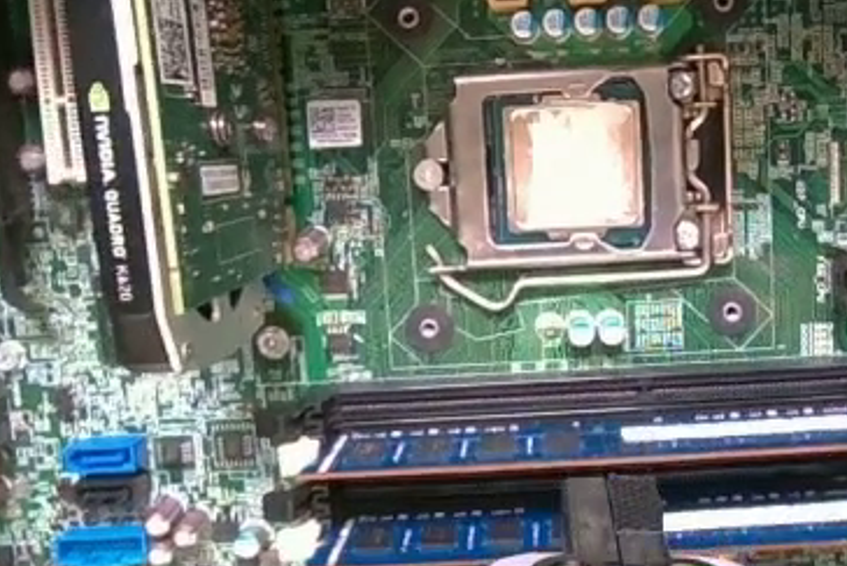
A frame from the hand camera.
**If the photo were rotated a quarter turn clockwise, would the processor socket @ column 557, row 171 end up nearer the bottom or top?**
bottom

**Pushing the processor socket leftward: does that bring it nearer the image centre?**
yes

